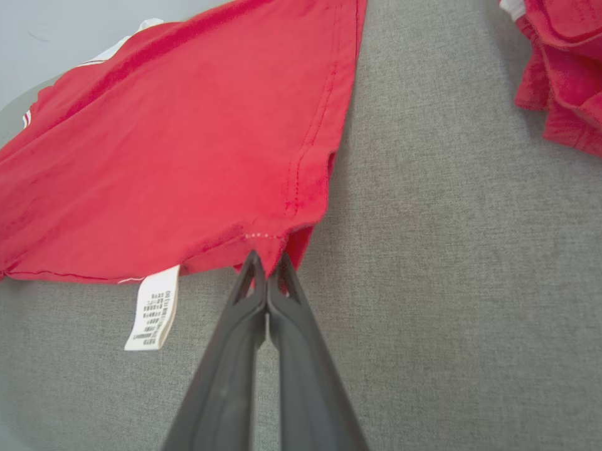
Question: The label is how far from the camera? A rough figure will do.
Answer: In this image, the depth of the label is roughly 116 mm.

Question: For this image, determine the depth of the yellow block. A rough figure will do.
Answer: No yellow block in view, so I can't say.

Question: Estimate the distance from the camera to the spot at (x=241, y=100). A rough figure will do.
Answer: From the lens, the spot at (x=241, y=100) is about 226 mm away.

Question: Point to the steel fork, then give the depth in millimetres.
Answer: I don't see the steel fork anywhere in the frame.

